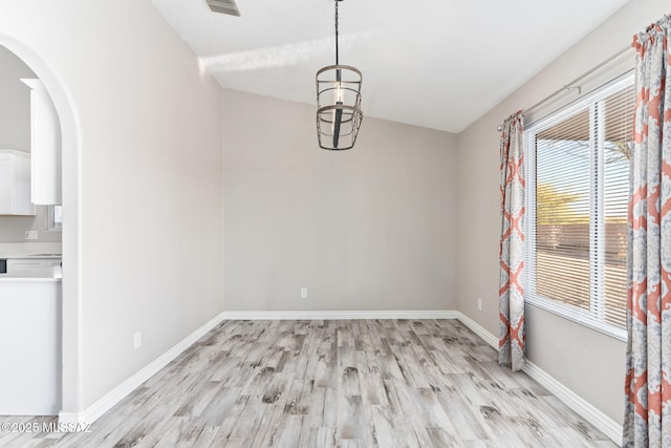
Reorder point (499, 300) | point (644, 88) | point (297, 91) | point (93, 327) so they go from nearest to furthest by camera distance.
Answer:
point (644, 88) → point (93, 327) → point (499, 300) → point (297, 91)

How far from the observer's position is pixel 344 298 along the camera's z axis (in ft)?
16.8

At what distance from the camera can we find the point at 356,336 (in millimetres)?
4297

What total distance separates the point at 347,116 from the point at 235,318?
3214 mm

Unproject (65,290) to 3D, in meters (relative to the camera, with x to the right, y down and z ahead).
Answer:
(-1.71, 0.42, 2.29)

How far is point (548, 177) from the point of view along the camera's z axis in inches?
122

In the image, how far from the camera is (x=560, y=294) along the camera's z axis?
2.90 meters

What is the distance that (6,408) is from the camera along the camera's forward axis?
2.39 meters

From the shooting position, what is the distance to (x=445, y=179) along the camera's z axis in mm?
5164

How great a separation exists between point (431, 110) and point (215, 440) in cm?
402

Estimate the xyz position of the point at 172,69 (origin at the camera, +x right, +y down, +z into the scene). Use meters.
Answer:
(-1.61, -1.52, 3.56)

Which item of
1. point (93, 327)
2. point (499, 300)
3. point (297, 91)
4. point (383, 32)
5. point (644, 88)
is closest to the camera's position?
point (644, 88)

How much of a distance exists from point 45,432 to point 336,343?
2.54m

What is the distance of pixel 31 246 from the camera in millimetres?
4723

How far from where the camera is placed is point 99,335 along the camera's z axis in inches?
97.3

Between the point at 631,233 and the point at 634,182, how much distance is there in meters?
0.28

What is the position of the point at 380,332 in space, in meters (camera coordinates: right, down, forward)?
(0.55, 1.34, 4.48)

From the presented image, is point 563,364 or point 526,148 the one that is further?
point 526,148

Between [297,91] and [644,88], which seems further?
[297,91]

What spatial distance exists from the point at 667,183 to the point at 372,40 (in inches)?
92.3

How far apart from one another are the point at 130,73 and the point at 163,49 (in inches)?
26.1

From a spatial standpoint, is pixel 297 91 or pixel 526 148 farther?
pixel 297 91

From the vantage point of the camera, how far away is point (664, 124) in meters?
1.76
